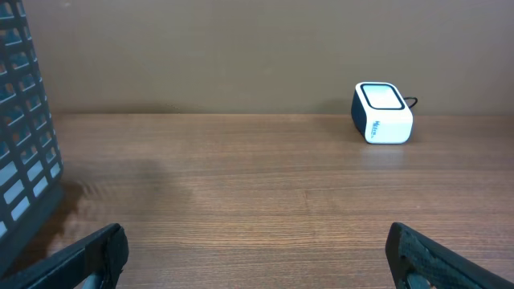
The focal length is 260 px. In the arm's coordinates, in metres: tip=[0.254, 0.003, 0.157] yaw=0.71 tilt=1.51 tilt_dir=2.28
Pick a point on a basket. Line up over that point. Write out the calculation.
Basket: at (30, 164)
Spot straight below the gripper: below the picture
Error right in the picture ≈ -0.251 m
Error up in the picture ≈ 0.172 m
Picture right, in the arm's axes = (cos(yaw), sin(yaw)) = (cos(0.71), sin(0.71)) = (0.758, 0.652)
Picture up, in the arm's axes = (-sin(yaw), cos(yaw)) = (-0.652, 0.758)
Move = error right × picture right + error up × picture up = -0.251 × (0.758, 0.652) + 0.172 × (-0.652, 0.758) = (-0.302, -0.033) m
Goal = tip + move = (0.254, 0.003) + (-0.302, -0.033) = (-0.048, -0.030) m
Distance to move = √((-0.302)² + (-0.033)²) = 0.304 m
Lined up to begin with (within 0.02 m)? 0.304 ≥ 0.02, so no
